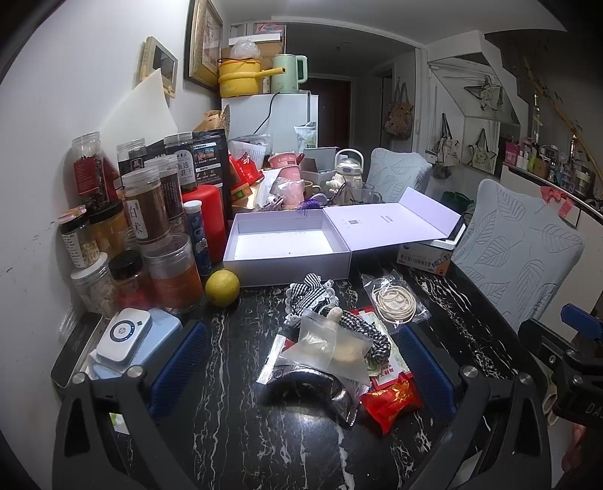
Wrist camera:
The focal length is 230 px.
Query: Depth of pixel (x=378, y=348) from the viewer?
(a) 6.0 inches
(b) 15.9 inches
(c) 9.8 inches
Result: c
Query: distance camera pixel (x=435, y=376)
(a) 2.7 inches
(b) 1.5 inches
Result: a
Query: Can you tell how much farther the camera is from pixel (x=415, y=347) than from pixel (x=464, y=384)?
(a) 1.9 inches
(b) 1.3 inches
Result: b
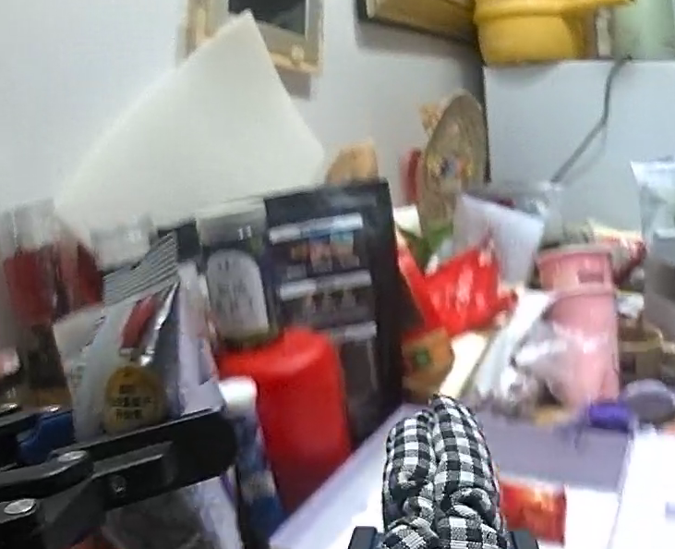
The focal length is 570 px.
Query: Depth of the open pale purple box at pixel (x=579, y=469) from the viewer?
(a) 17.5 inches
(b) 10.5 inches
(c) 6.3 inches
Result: a
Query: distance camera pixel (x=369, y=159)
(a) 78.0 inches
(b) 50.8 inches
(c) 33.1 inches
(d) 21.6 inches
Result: d
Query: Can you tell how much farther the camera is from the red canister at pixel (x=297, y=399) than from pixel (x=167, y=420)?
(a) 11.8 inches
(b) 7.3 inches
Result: a
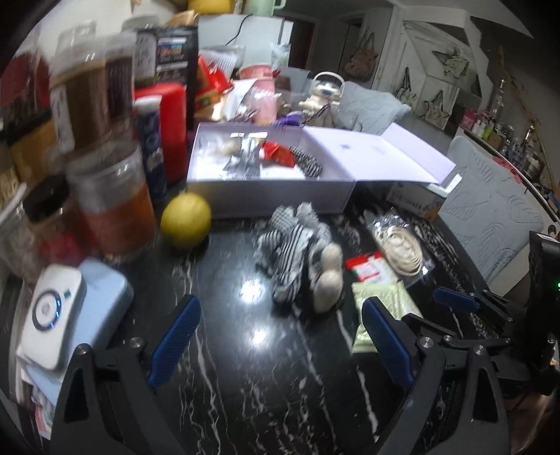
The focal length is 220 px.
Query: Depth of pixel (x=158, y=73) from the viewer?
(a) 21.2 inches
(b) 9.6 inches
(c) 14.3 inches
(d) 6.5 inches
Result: b
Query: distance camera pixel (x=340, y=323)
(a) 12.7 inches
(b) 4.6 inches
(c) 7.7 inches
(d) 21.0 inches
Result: c
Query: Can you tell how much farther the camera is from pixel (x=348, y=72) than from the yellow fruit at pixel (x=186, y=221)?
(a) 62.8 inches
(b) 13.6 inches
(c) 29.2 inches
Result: a
